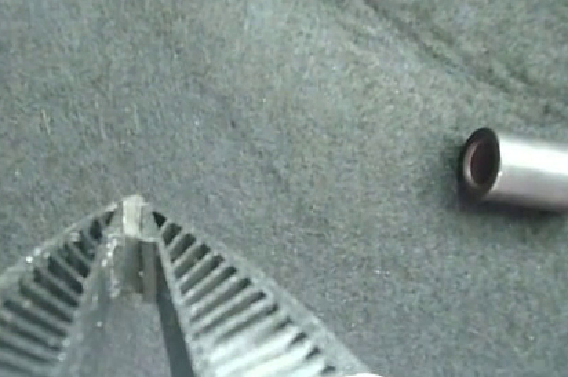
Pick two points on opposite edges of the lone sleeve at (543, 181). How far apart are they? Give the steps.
Actual size ≈ 1.6 cm
Edge pixels: (539, 210), (549, 141)
Size in pixels = √((549 - 539)² + (210 - 141)²) = 70 px
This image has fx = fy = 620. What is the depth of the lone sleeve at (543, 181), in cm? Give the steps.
Depth = focal length · actual size / size in pixels = 620 · 1.6 / 70 = 14.2 cm
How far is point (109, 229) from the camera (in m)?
0.118
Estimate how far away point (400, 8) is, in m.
0.160
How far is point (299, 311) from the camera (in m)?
0.095
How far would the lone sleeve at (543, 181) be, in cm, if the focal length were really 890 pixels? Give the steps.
Depth = focal length · actual size / size in pixels = 890 · 1.6 / 70 = 20.3 cm
